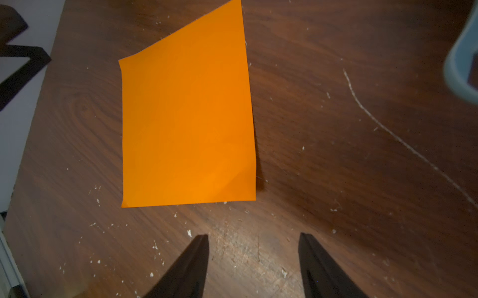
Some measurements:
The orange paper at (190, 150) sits 119mm from the gripper's fingertips.
